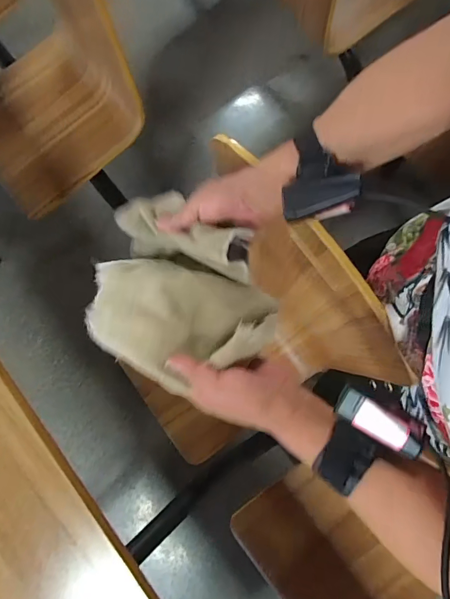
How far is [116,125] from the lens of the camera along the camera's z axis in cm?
95.8

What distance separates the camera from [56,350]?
1319 mm

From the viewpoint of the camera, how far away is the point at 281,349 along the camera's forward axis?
852 mm

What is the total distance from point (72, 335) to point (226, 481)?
0.746 m

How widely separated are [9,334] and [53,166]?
59.7 cm

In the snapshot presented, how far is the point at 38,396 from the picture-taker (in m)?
1.242

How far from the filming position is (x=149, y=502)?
1.225m

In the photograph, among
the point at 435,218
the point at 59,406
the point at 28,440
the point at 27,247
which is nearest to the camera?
the point at 435,218

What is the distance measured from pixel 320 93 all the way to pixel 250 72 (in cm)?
27.8

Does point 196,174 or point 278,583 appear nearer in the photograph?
point 278,583

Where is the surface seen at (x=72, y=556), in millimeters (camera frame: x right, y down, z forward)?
(-209, 351, 524)

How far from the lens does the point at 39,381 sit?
4.115 ft

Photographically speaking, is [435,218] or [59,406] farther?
[59,406]

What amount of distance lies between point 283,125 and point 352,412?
135.8cm

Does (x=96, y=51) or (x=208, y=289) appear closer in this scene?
(x=208, y=289)

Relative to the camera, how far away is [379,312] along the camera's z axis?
41.4 centimetres

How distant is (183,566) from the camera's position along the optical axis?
3.973 feet

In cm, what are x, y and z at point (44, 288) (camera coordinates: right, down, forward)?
(-69.7, -4.2, 148.2)

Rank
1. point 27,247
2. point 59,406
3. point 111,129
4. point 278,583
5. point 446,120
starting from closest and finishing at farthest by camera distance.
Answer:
point 446,120 → point 278,583 → point 111,129 → point 59,406 → point 27,247

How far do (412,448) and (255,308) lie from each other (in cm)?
18.6

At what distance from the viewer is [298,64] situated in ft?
4.760

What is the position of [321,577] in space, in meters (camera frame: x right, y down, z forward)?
(0.217, 0.626, 0.860)

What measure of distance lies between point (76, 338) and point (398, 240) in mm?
1195
